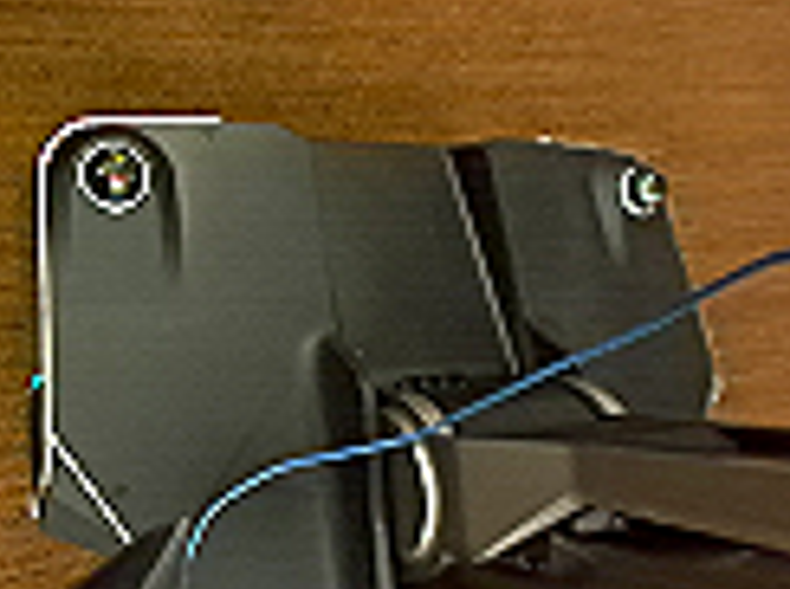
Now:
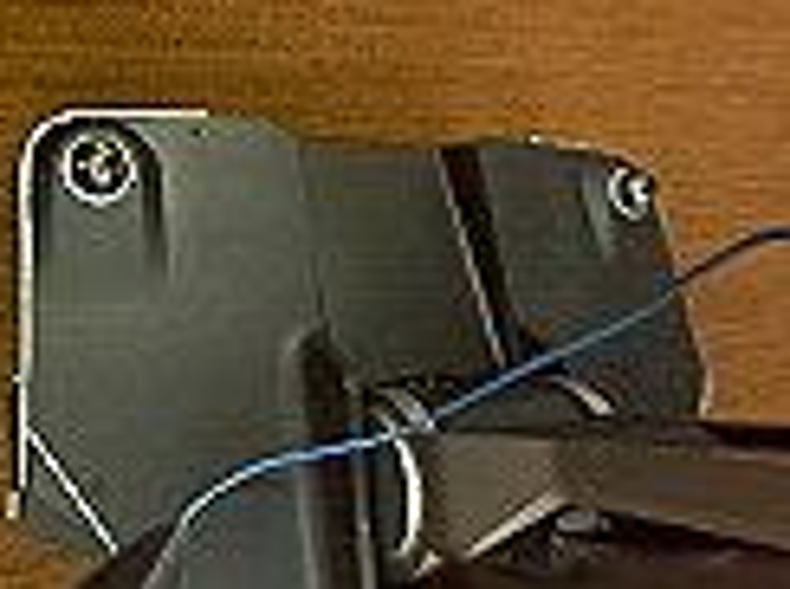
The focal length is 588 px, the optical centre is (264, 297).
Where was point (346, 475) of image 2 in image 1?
[364, 478]
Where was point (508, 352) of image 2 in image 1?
[520, 353]
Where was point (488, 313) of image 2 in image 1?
[501, 314]
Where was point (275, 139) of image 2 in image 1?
[288, 145]
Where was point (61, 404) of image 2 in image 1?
[81, 408]
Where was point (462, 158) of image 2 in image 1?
[472, 159]
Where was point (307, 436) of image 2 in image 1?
[325, 439]
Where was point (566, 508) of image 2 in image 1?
[584, 510]
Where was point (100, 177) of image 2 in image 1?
[117, 184]
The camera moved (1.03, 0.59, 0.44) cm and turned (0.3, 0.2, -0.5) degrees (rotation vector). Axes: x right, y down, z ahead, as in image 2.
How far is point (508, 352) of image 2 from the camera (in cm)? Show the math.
In image 1: (520, 353)
Lens distortion: small
Without the rotation = (520, 353) rotated by (-0.3, -0.2, 0.5) degrees = (517, 358)
Parallax in x = 517 - 508 = 9 px, too small to triangulate
Depth ≈ 54.0 cm
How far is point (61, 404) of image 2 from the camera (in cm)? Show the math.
In image 1: (81, 408)
Lens distortion: small
Without the rotation = (81, 408) rotated by (-0.3, -0.2, 0.5) degrees = (78, 410)
Parallax in x = 78 - 61 = 17 px
Pixels from centre = 78 - 264 = -186 px
Depth = (focal length · move right - pixels from centre · move ahead) / parallax = (588 · 1.03 - (-186) · 0.44) / 17 = (605.64 - (-81.84)) / 17 = 687.48 / 17 = 40.4 cm
